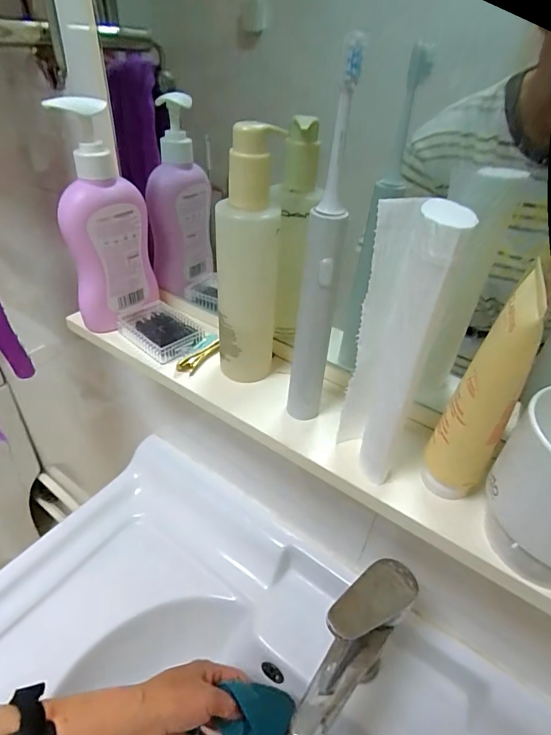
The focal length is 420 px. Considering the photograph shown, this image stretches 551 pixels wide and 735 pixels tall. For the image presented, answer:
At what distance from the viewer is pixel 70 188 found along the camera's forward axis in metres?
0.356

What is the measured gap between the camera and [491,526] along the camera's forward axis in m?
0.266

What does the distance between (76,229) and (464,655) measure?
23.15 inches

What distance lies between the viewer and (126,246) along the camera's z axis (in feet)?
1.302

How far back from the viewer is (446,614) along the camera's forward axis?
47.7 cm

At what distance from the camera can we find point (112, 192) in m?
0.369

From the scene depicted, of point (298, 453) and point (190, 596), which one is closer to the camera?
point (298, 453)

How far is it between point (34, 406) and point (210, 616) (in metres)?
0.878

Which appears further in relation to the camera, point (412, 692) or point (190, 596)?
point (190, 596)

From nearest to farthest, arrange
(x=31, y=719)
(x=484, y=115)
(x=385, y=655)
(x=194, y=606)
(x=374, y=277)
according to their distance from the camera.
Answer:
(x=374, y=277) < (x=31, y=719) < (x=385, y=655) < (x=194, y=606) < (x=484, y=115)

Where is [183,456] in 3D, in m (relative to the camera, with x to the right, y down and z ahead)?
(-0.144, 0.138, 0.651)

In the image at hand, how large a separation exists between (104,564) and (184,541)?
0.109 metres

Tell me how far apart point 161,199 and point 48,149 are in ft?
1.561

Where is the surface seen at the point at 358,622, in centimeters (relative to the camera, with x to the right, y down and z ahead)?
(6.5, 19.8, 32.5)

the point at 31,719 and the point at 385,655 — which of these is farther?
the point at 385,655

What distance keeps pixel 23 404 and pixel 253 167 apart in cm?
112.3

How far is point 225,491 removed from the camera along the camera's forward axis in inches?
24.21

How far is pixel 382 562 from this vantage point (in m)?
0.387

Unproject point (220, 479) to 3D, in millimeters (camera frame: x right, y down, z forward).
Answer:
(-82, 166, 623)

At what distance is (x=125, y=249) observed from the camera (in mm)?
397

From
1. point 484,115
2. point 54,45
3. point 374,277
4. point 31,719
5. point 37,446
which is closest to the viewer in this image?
point 374,277

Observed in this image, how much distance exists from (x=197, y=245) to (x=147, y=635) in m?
0.480

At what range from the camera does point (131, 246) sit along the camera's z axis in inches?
15.85
